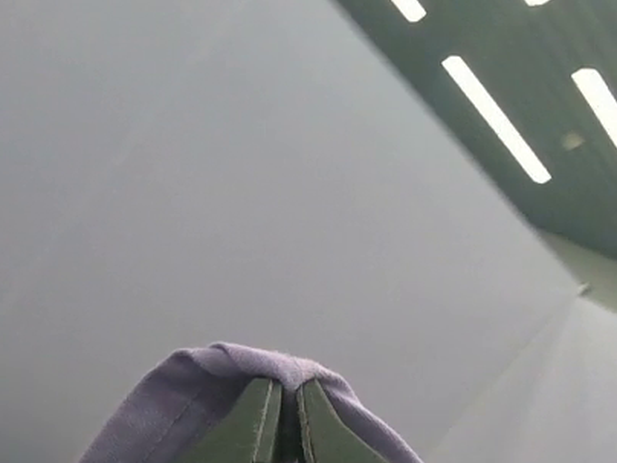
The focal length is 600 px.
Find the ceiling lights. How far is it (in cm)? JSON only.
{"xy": [494, 116], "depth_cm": 380.5}
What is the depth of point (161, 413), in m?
0.152
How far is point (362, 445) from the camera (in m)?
0.093
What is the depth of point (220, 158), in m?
0.841
